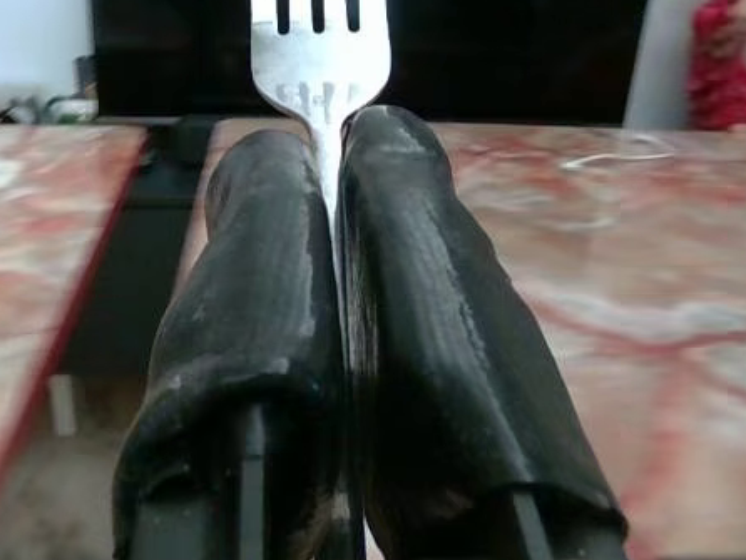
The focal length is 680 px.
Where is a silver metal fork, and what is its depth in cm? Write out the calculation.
Position in the image: (316, 76)
Opposite edges: (251, 54), (390, 54)
Span in pixels = 390 - 251 = 139 px
Physical span ≈ 2.3 cm
Distance = focal length * physical span / span in pixels = 680 * 2.3 / 139 = 11.3 cm
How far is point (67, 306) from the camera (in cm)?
45.2
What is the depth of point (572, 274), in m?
0.493
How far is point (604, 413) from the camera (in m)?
0.349
